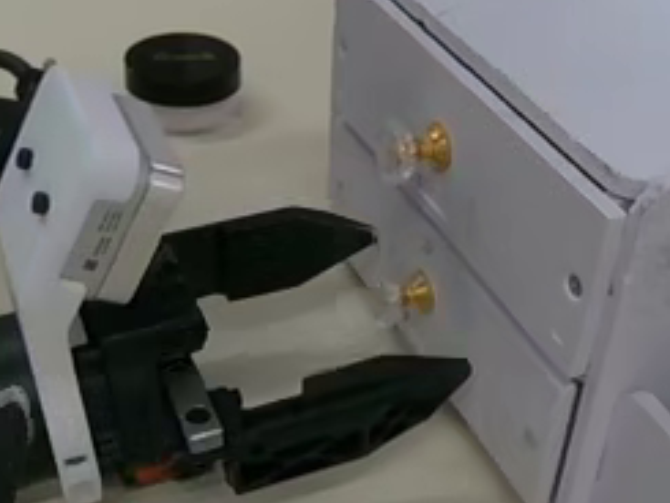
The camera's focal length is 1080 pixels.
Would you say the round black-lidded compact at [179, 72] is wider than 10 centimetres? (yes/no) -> no
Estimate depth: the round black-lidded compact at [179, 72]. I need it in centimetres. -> 46.4 centimetres.
